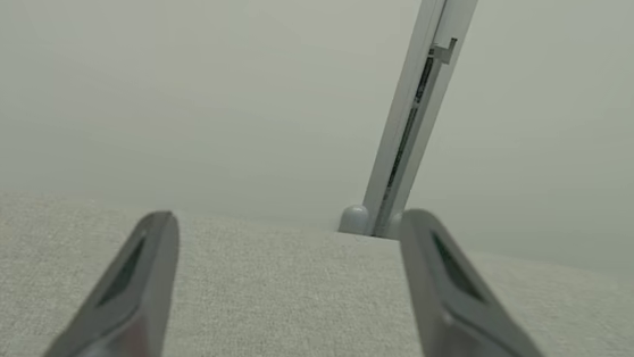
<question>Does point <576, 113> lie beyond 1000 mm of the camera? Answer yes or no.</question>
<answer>No</answer>
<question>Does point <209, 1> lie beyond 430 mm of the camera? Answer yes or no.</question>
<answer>Yes</answer>
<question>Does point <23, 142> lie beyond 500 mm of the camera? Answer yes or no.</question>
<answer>Yes</answer>
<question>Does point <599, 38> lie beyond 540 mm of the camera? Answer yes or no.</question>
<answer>Yes</answer>
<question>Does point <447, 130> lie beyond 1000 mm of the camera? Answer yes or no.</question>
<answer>No</answer>
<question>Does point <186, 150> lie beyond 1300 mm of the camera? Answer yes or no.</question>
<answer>No</answer>
